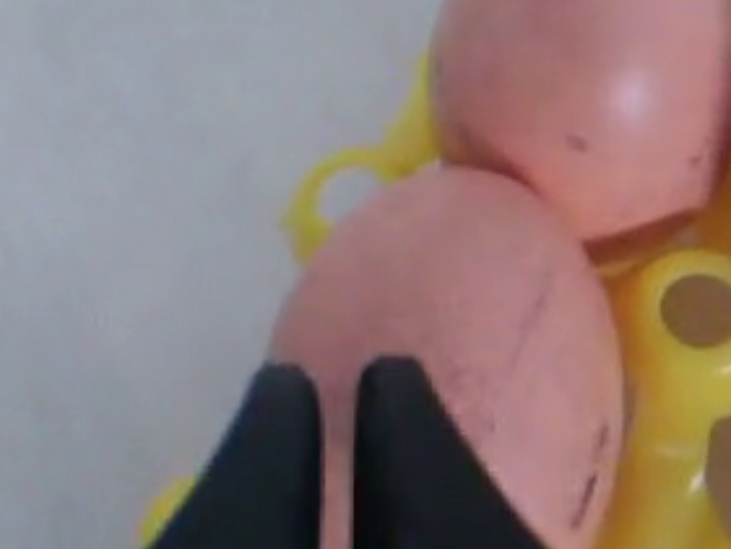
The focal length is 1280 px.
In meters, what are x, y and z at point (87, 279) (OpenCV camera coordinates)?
(-0.051, 0.001, 0.235)

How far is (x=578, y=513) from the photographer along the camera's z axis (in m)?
0.137

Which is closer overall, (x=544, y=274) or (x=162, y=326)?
(x=544, y=274)

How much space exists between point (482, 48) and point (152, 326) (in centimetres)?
9.6

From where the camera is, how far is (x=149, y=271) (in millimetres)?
233

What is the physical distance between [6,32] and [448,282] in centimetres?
16.0

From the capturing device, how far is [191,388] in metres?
0.223

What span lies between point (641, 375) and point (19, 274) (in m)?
0.130

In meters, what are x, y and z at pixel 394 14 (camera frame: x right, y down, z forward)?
(0.006, -0.050, 0.242)

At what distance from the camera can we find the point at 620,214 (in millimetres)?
156

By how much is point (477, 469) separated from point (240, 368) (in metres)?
0.128

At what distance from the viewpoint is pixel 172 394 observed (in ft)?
0.733

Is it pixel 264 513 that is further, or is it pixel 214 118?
pixel 214 118

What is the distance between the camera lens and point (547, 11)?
153mm

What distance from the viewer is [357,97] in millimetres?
237

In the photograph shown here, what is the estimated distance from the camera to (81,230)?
24.0cm

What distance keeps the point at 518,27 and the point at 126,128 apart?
11.3cm

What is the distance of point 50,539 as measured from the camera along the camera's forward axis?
21.9cm

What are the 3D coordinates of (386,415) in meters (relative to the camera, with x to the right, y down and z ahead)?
(0.002, 0.011, 0.105)

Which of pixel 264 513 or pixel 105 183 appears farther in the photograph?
pixel 105 183

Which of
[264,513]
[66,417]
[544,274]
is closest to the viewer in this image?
[264,513]

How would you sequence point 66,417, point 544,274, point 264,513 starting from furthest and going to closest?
point 66,417 > point 544,274 > point 264,513
